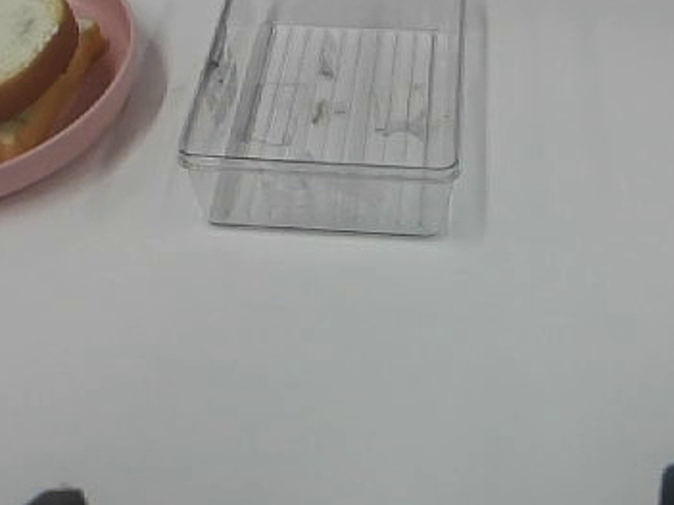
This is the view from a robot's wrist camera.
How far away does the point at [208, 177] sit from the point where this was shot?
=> 46.2 centimeters
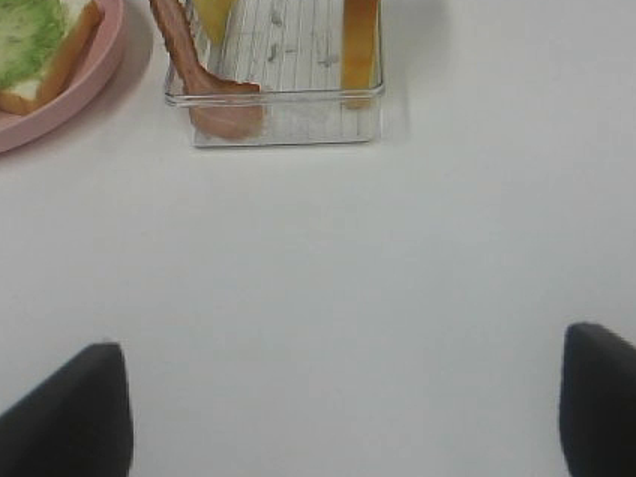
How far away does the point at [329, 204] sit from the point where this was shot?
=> 44.6 centimeters
